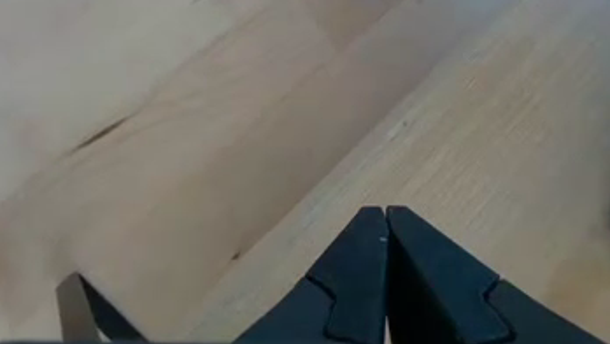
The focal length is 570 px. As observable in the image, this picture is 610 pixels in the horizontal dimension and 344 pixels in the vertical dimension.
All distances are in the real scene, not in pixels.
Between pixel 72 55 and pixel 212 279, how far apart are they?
126 millimetres

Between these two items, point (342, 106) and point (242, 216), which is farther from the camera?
point (342, 106)

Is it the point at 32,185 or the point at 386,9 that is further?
the point at 386,9

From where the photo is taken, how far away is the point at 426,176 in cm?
16.4

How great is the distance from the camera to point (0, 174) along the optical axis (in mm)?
250

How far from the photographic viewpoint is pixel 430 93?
16.4 centimetres

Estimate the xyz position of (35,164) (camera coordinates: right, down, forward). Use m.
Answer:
(-0.119, -0.004, 0.255)

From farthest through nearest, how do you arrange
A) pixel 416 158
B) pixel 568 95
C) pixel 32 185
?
pixel 32 185 → pixel 568 95 → pixel 416 158

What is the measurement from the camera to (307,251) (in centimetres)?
14.8

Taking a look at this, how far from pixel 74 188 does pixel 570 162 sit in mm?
208

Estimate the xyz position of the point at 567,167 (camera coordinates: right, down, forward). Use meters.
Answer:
(0.088, -0.002, 0.187)

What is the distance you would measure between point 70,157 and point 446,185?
17.5 centimetres

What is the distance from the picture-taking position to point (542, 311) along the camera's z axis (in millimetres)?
66

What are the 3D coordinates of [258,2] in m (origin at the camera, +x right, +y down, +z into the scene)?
(-0.024, -0.089, 0.293)

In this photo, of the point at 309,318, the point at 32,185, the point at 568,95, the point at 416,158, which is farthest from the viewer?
the point at 32,185

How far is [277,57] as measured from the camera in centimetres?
29.9

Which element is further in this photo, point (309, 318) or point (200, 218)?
point (200, 218)

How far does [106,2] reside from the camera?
0.863ft

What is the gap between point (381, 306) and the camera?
68 millimetres

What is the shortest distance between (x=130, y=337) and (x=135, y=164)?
3.21 inches

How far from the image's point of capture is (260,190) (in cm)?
29.8

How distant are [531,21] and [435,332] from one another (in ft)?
0.46

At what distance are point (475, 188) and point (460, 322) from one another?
0.372ft
